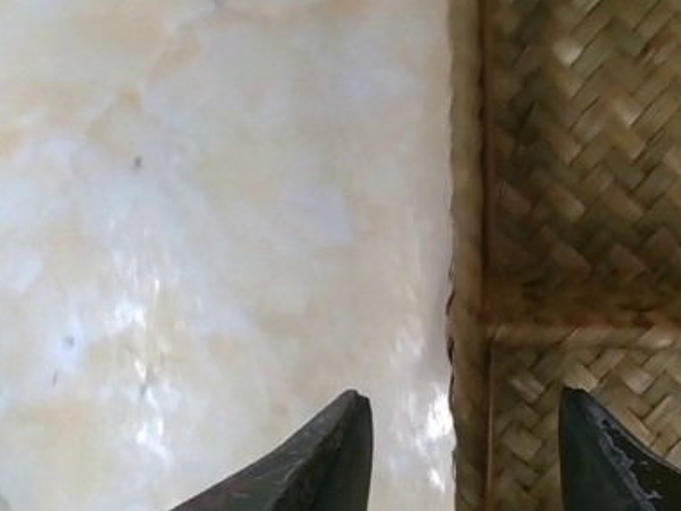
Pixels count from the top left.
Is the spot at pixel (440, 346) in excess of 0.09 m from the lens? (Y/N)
Y
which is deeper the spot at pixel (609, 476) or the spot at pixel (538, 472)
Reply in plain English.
The spot at pixel (538, 472) is the more distant one.
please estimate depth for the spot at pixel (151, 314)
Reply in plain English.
Depth: 0.221 m.
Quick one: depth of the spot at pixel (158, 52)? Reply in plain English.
Close to 0.209 m.
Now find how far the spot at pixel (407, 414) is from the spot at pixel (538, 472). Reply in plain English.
Looks like 0.039 m.
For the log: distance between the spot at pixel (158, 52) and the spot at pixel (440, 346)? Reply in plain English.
It comes to 0.104 m.
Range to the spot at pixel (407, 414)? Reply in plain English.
Looks like 0.205 m.
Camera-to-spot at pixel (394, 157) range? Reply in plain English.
Roughly 0.196 m from the viewpoint.
